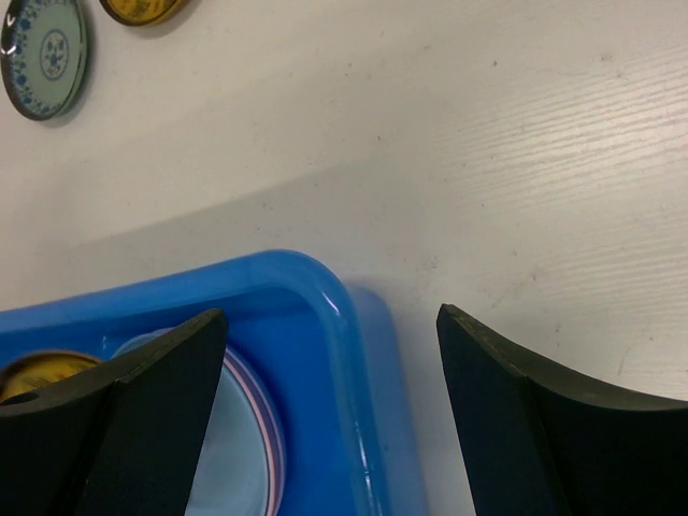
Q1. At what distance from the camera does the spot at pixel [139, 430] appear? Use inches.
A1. Approx. 3.4 inches.

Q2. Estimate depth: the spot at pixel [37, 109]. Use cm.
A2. Approx. 46.7 centimetres.

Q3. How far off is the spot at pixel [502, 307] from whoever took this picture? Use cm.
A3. Approx. 27.1 centimetres.

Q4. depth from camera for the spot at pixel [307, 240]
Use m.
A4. Approx. 0.332 metres.

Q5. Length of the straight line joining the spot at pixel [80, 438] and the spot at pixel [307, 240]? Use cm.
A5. Approx. 26.8 centimetres.

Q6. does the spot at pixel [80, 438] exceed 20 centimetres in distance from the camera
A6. No.

